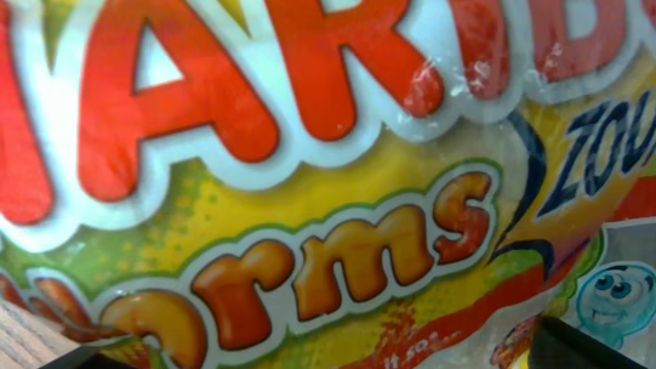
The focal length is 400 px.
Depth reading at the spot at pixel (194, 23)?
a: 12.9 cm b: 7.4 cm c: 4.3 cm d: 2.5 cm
c
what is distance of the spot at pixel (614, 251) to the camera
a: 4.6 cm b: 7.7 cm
b
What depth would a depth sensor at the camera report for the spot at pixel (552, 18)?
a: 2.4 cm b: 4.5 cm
b
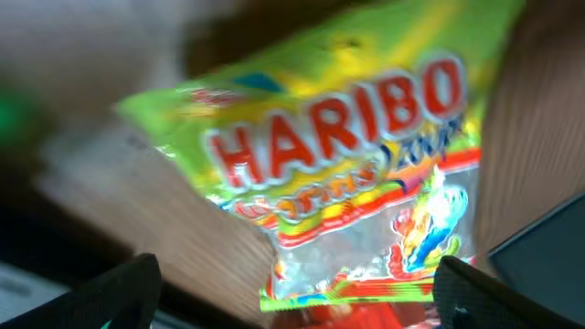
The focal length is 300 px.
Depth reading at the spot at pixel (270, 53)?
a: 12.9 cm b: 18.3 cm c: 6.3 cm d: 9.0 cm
d
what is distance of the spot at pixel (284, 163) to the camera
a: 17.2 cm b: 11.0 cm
b
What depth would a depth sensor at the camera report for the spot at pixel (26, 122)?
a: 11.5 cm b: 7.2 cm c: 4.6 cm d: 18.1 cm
a
